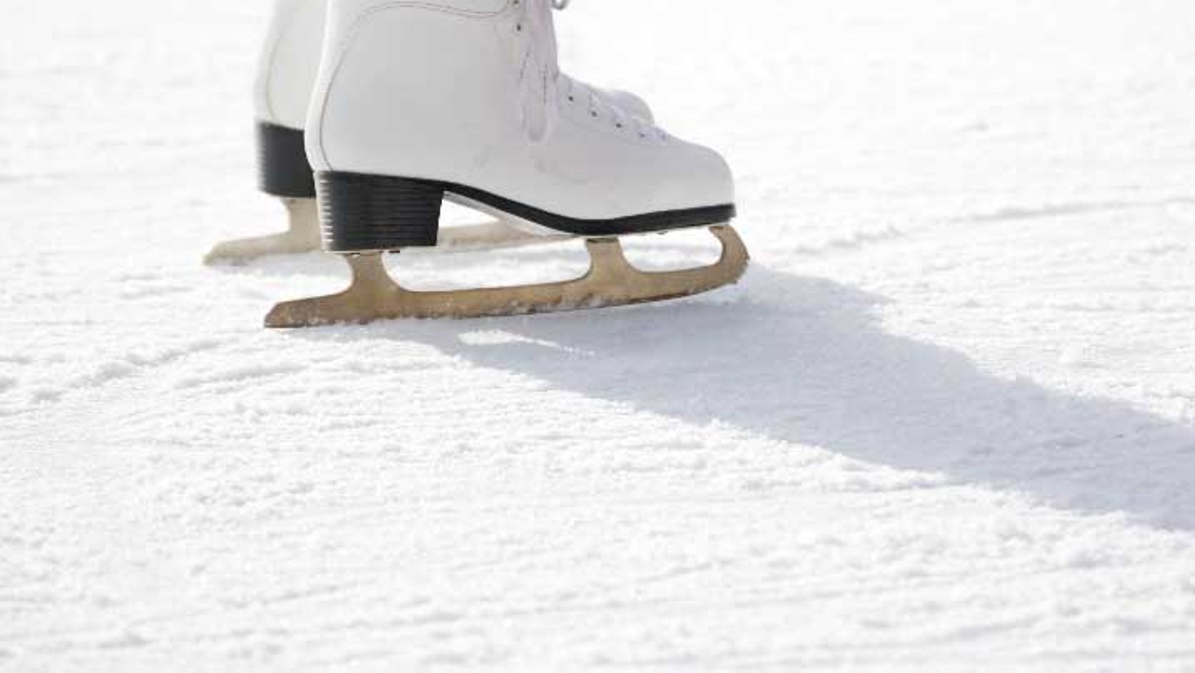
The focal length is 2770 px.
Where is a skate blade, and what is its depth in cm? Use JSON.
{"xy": [509, 298], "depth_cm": 156.0}
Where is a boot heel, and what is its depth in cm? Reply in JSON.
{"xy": [377, 211], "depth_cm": 151.0}
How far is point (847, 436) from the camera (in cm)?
139.0
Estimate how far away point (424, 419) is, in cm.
140.5
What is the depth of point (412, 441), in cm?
137.8
